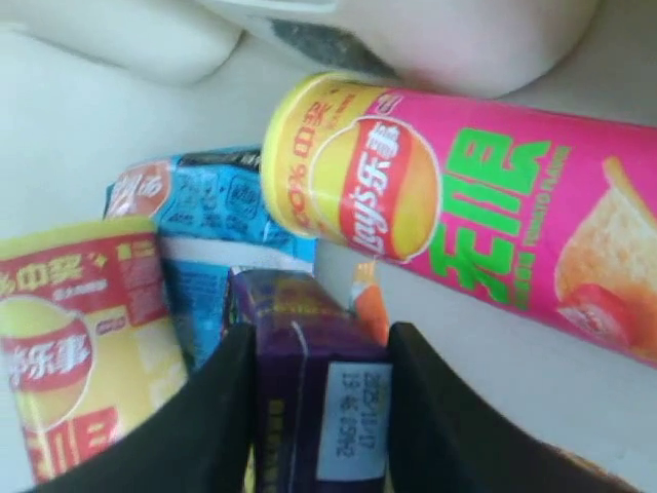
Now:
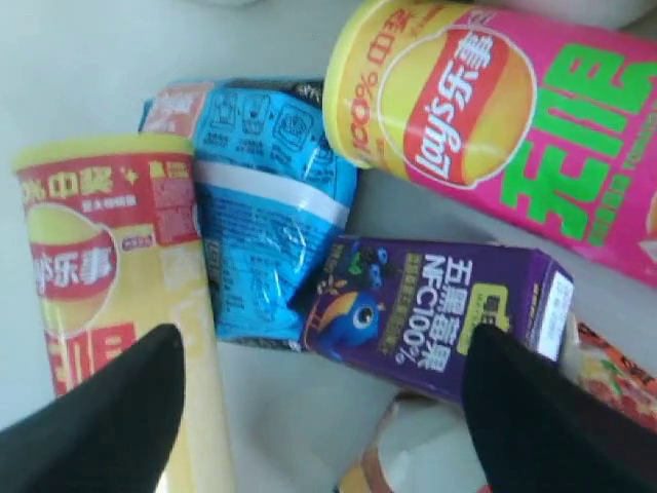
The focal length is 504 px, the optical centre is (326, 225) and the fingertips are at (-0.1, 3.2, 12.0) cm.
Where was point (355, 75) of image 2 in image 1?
[286, 166]
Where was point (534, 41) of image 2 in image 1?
[434, 128]
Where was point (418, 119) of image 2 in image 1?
[346, 205]
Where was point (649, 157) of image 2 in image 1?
[545, 235]
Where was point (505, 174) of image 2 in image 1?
[430, 251]
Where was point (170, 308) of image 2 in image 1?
[149, 388]
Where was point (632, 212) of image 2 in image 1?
[542, 283]
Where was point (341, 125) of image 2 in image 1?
[282, 209]
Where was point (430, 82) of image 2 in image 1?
[350, 172]
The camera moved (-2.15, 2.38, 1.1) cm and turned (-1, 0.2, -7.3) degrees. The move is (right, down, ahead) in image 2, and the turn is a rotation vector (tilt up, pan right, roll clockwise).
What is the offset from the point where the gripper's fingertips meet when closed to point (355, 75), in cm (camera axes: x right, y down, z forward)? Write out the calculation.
In image 1: (286, 166)
Lens distortion: small
With the camera's turn undone = (286, 166) rotated by (1, -0.2, 7.3) degrees = (293, 152)
Disparity in y = 152 - 75 = 77 px
Pixels from centre = 152 - 225 = -73 px
Depth = (focal length * move down - pixels from centre * move ahead) / disparity = (504 * 2.38 - (-73) * 1.1) / 77 = (1199.52 - (-80.3)) / 77 = 1279.82 / 77 = 16.6 cm
Right of the camera = (x - centre x) * depth / focal length = (355 - 326) * 16.6 / 504 = 1.0 cm
Down from the camera = (y - centre y) * depth / focal length = (75 - 225) * 16.6 / 504 = -4.9 cm
From the fingertips = (right, down, depth) - fingertips = (1.0, -4.9, 16.6) - (-0.1, 3.2, 12.0) = (1.1, -8.1, 4.6) cm
Is that point where the fingertips would close? no
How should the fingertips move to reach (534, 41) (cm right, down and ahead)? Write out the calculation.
In image 1: (434, 128)
Lens distortion: small
With the camera's turn undone = (434, 128) rotated by (1, -0.2, 7.3) degrees = (445, 133)
Disparity in y = 133 - 41 = 92 px
Pixels from centre = 133 - 225 = -92 px
Depth = (focal length * move down - pixels from centre * move ahead) / disparity = (504 * 2.38 - (-92) * 1.1) / 92 = (1199.52 - (-101.2)) / 92 = 1300.72 / 92 = 14.1 cm
Right of the camera = (x - centre x) * depth / focal length = (534 - 326) * 14.1 / 504 = 5.8 cm
Down from the camera = (y - centre y) * depth / focal length = (41 - 225) * 14.1 / 504 = -5.1 cm
From the fingertips = (right, down, depth) - fingertips = (5.8, -5.1, 14.1) - (-0.1, 3.2, 12.0) = (5.9, -8.3, 2.1) cm
Is that point where the fingertips would close? no
